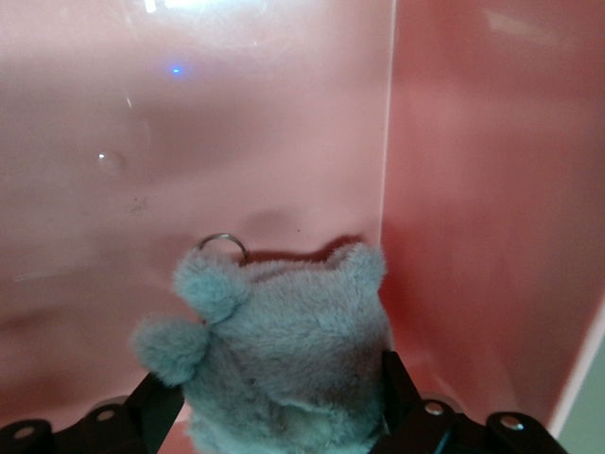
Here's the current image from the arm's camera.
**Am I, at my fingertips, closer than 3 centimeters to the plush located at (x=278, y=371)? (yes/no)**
No

